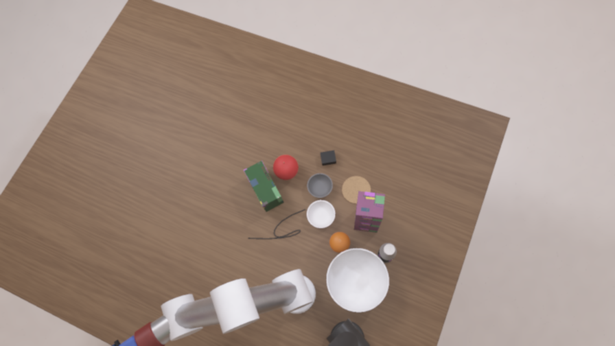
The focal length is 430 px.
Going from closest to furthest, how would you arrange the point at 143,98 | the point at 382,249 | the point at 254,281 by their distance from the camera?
the point at 382,249, the point at 254,281, the point at 143,98

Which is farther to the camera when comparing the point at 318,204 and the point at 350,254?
the point at 318,204

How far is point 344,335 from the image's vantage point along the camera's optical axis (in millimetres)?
985

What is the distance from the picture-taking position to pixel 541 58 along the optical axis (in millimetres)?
2321

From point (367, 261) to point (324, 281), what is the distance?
140 mm

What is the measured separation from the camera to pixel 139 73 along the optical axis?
1.569m

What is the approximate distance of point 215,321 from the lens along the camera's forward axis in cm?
96.0

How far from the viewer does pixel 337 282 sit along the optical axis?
4.159ft

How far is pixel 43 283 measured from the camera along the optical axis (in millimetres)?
1348

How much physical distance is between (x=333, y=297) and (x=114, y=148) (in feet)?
2.929

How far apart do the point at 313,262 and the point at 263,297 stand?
340 mm

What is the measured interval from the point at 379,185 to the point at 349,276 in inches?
11.72

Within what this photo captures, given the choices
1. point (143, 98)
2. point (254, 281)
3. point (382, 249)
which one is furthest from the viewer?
point (143, 98)

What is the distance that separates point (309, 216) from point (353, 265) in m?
0.198

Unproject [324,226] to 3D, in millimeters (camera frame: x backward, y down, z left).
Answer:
(-1314, 163, -51)

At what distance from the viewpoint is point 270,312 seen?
4.164 ft

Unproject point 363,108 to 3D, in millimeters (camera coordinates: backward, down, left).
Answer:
(-1457, -216, -188)

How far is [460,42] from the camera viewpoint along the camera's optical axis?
238.9 cm

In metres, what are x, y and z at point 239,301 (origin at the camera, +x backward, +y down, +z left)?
(-0.910, 0.269, 0.142)

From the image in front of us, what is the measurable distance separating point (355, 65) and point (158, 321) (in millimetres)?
1744

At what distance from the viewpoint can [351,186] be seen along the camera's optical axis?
136.9 cm

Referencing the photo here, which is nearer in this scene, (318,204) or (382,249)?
(382,249)
